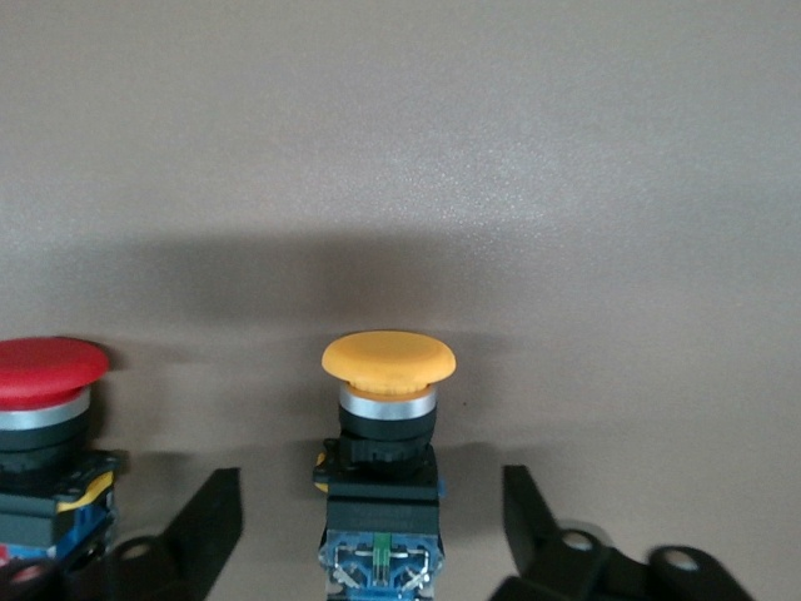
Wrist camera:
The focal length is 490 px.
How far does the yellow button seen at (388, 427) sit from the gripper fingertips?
3.4 cm
